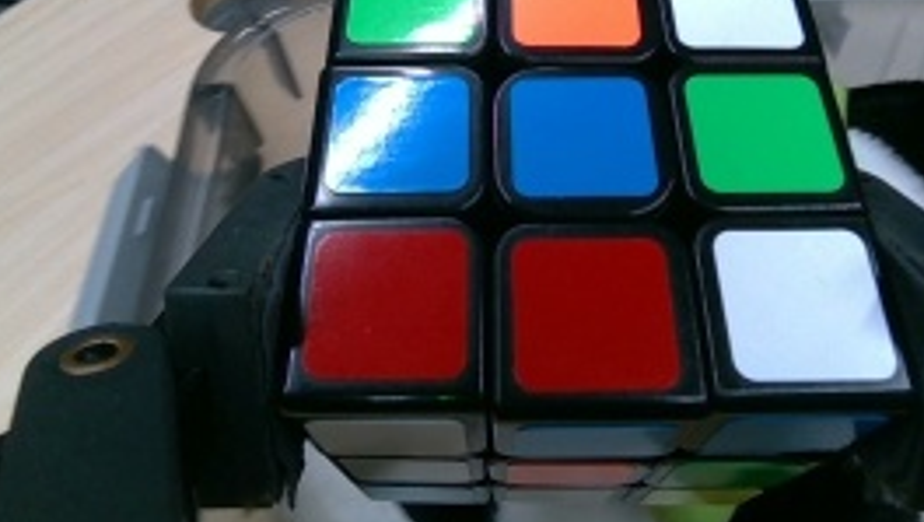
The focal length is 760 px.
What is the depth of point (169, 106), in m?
0.340
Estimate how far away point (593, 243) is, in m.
0.077
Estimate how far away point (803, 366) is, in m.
0.071
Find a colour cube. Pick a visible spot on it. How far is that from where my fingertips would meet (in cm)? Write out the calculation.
Where the fingertips would meet: at (561, 222), depth: about 11.4 cm
Colour cube: at (593, 313), depth: about 7.4 cm
Ahead = object depth - fingertip depth = 7.4 - 11.4 = -4.0 cm
Right of the fingertips: about 0.0 cm
Down from the fingertips: about 0.6 cm
Distance = sqrt(ahead^2 + right^2 + down^2) = sqrt((-4.0)^2 + 0.0^2 + 0.6^2) = 4.0 cm
